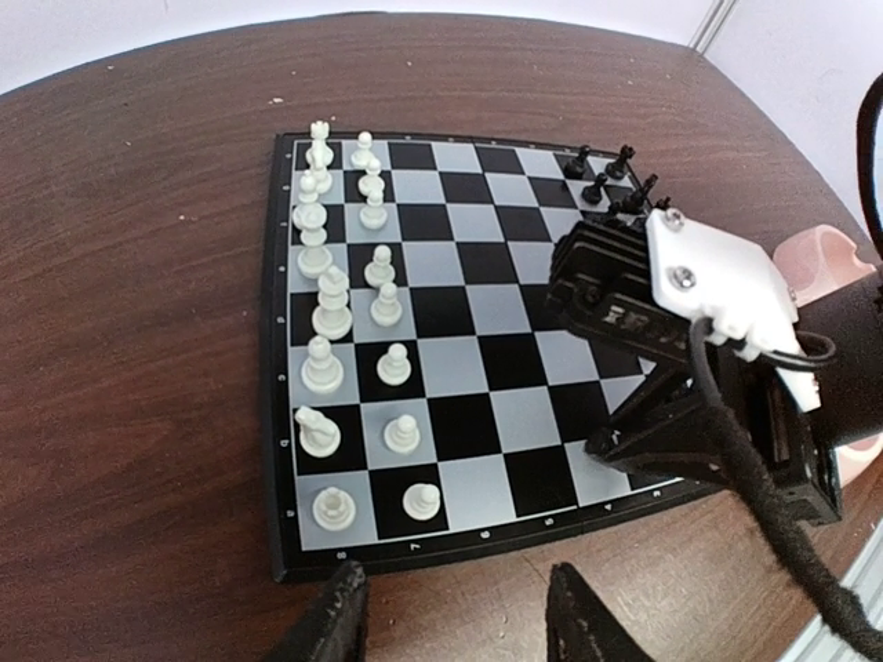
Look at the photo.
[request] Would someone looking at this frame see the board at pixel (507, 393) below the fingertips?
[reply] no
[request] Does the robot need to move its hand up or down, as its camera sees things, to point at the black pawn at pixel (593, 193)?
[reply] up
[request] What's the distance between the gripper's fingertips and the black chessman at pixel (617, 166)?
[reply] 332 mm
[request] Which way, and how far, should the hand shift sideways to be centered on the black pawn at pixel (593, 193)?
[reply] right: 96 mm
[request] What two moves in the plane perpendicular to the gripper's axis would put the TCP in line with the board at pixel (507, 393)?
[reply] right: 23 mm and down: 30 mm
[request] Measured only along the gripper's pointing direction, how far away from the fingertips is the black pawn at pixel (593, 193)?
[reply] 267 mm
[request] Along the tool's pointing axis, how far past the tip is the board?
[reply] 136 mm
